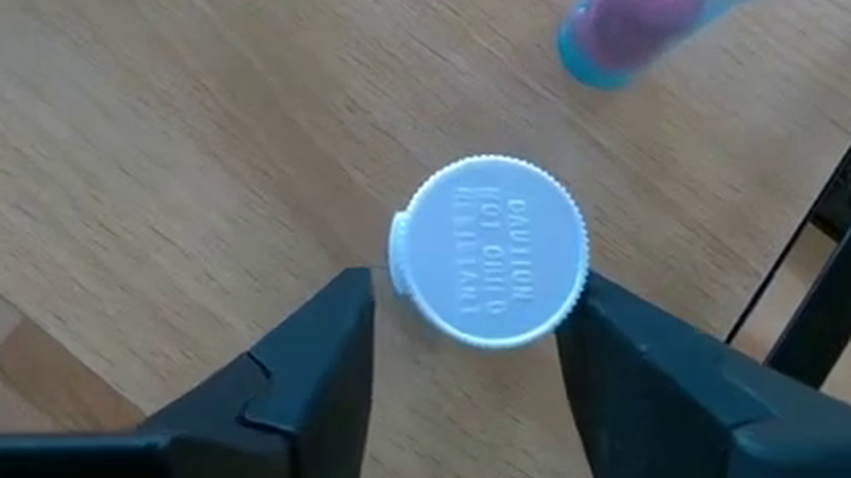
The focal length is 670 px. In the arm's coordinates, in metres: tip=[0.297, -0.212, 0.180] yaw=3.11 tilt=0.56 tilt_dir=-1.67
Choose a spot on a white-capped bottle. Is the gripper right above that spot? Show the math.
White-capped bottle: at (491, 248)
Going straight down, the gripper lands at: (474, 291)
Error right in the picture ≈ -0.001 m
Error up in the picture ≈ 0.005 m
Picture right, in the arm's axes = (cos(yaw), sin(yaw)) = (cos(3.11), sin(3.11)) = (-1.000, 0.032)
Picture up, in the arm's axes = (-sin(yaw), cos(yaw)) = (-0.032, -1.000)
Move = error right · picture right + error up · picture up = -0.001 · (-1.000, 0.032) + 0.005 · (-0.032, -1.000) = (0.001, -0.005) m
Target = tip + move = (0.297, -0.212) + (0.001, -0.005) = (0.298, -0.217) m
Length of the move = √(0.001² + (-0.005)²) = 0.005 m
Lined up (within 0.02 m)? 0.005 < 0.02, so yes
